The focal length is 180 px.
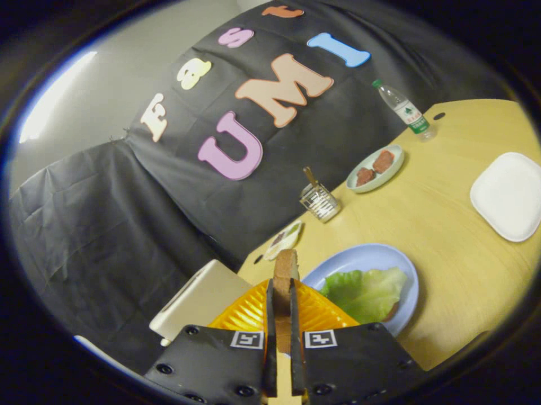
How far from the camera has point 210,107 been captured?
0.790 metres

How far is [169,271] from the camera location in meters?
0.706

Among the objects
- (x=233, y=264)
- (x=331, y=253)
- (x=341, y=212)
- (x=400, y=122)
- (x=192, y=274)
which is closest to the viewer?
(x=331, y=253)

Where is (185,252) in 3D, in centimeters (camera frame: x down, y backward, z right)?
(28.5, -83.2, -43.5)

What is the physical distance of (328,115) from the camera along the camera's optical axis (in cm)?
67.8

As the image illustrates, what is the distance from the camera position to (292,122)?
2.399ft

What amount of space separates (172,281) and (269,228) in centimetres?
57.0

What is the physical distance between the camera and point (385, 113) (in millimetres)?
597

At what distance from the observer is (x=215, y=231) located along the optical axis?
0.994m

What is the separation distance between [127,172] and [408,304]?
4.247 feet

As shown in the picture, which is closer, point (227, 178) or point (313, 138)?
point (313, 138)

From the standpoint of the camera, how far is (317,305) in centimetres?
9.4

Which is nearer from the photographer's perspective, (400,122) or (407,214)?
(407,214)

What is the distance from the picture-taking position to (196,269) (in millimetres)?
810

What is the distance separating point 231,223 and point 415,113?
95.7cm

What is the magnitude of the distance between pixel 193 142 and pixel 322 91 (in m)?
0.697

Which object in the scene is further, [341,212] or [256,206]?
[256,206]

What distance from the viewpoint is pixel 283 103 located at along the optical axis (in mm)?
704

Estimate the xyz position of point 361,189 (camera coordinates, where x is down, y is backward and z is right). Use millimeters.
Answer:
(-42, -443, 238)

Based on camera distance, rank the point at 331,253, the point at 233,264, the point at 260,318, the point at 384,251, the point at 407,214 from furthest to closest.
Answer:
the point at 233,264 → the point at 331,253 → the point at 407,214 → the point at 384,251 → the point at 260,318

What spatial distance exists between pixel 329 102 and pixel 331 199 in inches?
20.36

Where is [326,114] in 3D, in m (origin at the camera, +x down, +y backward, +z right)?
(-0.434, -0.679, 0.227)

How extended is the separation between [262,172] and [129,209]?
2.373ft
